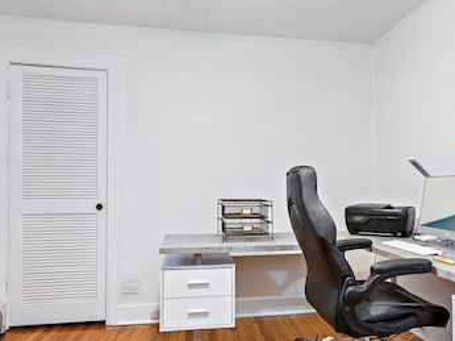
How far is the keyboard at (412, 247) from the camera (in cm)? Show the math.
Edges: (383, 241), (440, 254)
True size ~ 30.7 cm
Apparent size = sqrt((440 - 383)**2 + (254 - 241)**2) = 58 px
Focal length ~ 380 px
Distance = focal length * true size / apparent size = 380 * 30.7 / 58 = 201.1 cm
